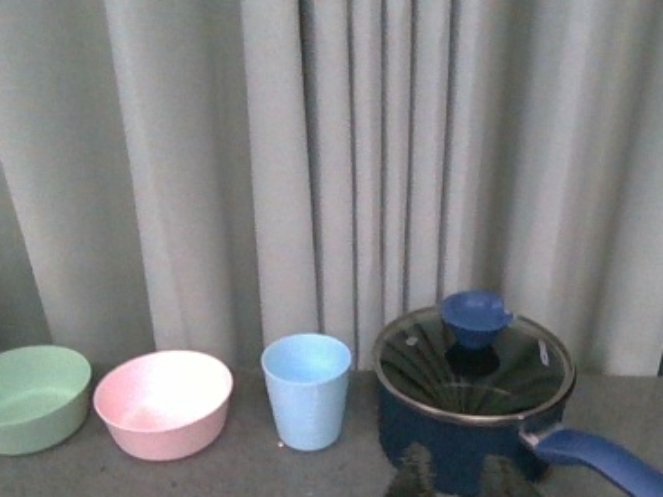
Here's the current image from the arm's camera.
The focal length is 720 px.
Pick the nearer of point (508, 0) and point (582, 253).
(A) point (508, 0) (B) point (582, 253)
A
Find the distance between point (660, 217) and the camera.
(A) 12.1 cm (B) 63.6 cm (C) 21.0 cm (D) 36.5 cm
B
What is the Euclidean distance between point (609, 212) and point (647, 100)?
(A) 5.8 cm (B) 11.1 cm
B
I'd like to know the distance between point (172, 4) and point (508, 0).
(A) 107.8 cm (B) 216.3 cm (C) 53.7 cm (D) 26.8 cm
D
distance from camera to point (506, 87)?
(A) 11.9 cm (B) 20.7 cm (C) 36.1 cm (D) 62.7 cm
D
For the log: distance between point (660, 217) and point (582, 253)?
(A) 4.4 cm (B) 8.1 cm (C) 15.1 cm (D) 2.3 cm
B
Please tell me the depth of point (609, 212) as seen from the camera.
(A) 130.9 cm (B) 67.4 cm
B
